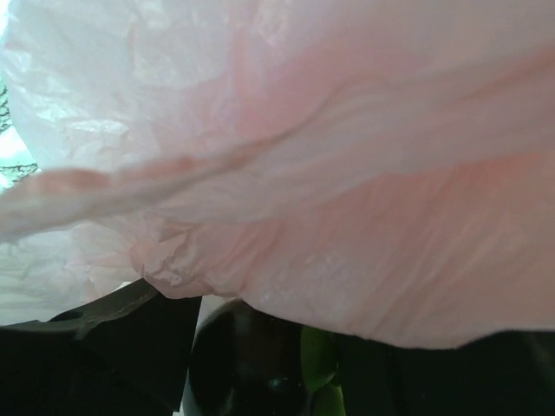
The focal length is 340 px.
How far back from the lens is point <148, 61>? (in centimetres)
around 15.1 centimetres
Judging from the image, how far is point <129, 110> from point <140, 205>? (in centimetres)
around 4.5 centimetres
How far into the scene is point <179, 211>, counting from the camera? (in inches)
around 6.0 inches
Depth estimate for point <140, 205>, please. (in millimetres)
around 157 millimetres
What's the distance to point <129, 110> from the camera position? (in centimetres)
around 15.9 centimetres
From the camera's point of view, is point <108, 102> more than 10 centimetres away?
yes
